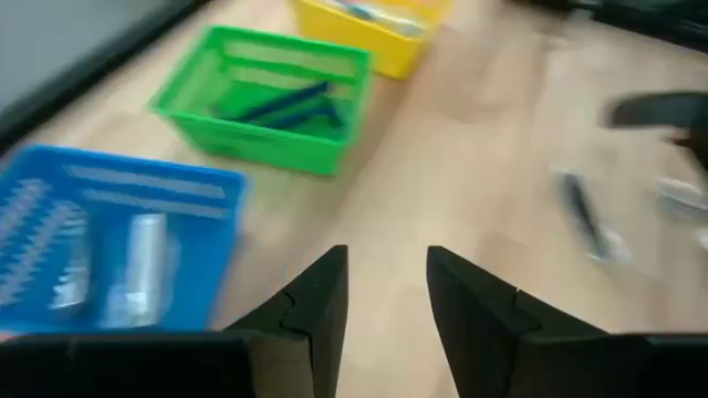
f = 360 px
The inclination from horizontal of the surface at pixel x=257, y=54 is 78 deg.
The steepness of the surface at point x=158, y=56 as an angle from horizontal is 0 deg.
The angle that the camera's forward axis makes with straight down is 32 deg.
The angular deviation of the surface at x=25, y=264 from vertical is 20 deg.
